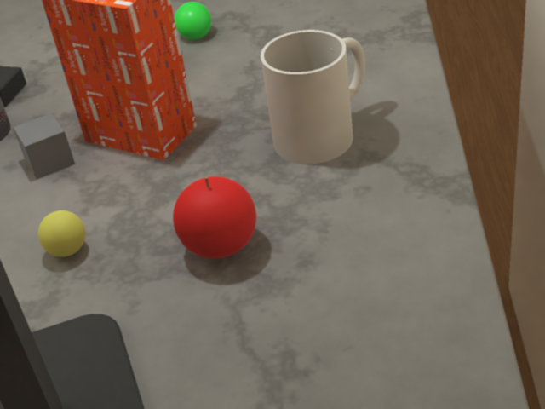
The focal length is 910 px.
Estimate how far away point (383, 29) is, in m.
1.026
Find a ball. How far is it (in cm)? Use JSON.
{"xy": [61, 233], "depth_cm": 76.3}
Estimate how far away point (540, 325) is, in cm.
139.9
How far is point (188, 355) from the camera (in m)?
0.684
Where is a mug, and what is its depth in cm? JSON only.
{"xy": [312, 95], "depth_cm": 80.2}
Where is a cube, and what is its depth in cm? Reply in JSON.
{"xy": [44, 146], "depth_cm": 86.8}
